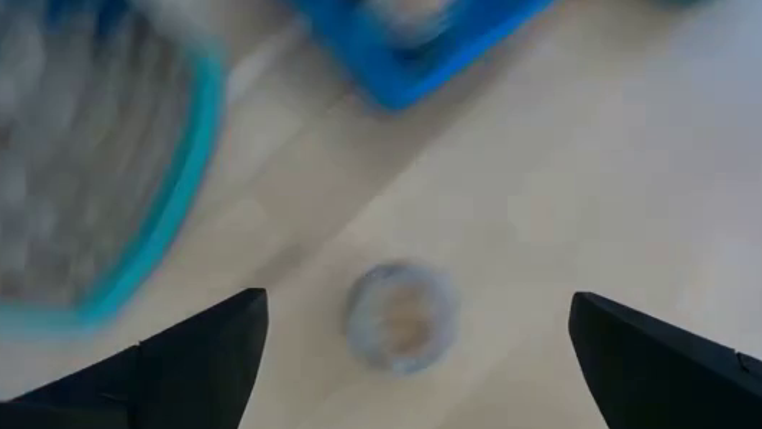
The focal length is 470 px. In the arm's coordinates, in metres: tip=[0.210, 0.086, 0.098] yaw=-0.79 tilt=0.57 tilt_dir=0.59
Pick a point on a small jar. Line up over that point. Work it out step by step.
Small jar: pixel (400, 313)
Where the gripper would land: (383, 315)
Gap right in the image ≈ 0.006 m
Gap up in the image ≈ 0.001 m
Image right, in the arm's axes = (cos(yaw), sin(yaw)) = (cos(-0.79), sin(-0.79)) = (0.704, -0.710)
Image up, in the arm's axes = (-sin(yaw), cos(yaw)) = (0.710, 0.704)
Move = gap right × image right + gap up × image up = 0.006 × (0.704, -0.710) + 0.001 × (0.710, 0.704) = (0.005, -0.004) m
Target = tip + move = (0.210, 0.086) + (0.005, -0.004) = (0.215, 0.082) m
Length of the move = √(0.005² + (-0.004)²) = 0.006 m
Lined up to begin with (within 0.02 m)? 0.006 < 0.02, so yes
